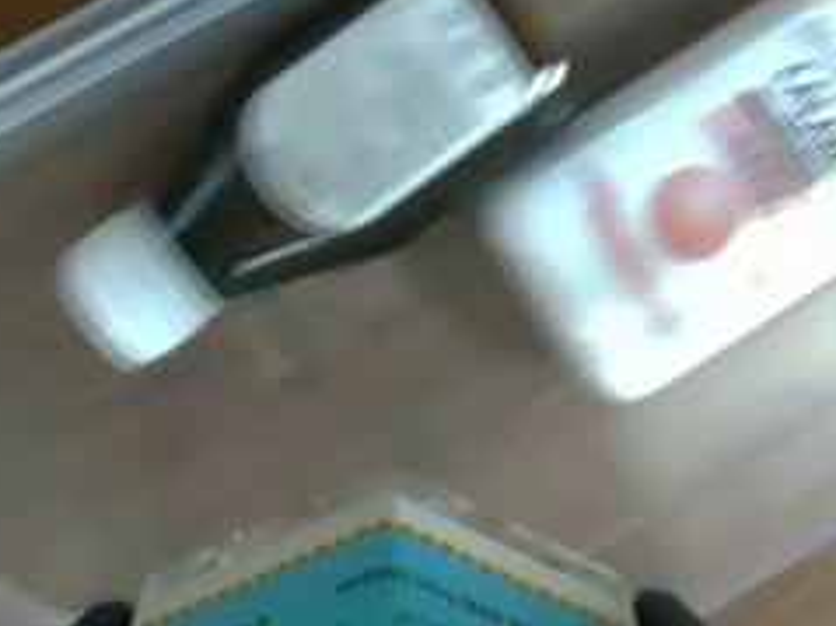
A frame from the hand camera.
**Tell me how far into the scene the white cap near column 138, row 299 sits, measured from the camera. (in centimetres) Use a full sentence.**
Relative to the camera, the white cap near column 138, row 299 sits at a depth of 23.6 centimetres.

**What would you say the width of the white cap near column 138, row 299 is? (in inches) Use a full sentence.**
A grasp on the white cap near column 138, row 299 requires a jaw opening of about 1.0 inches.

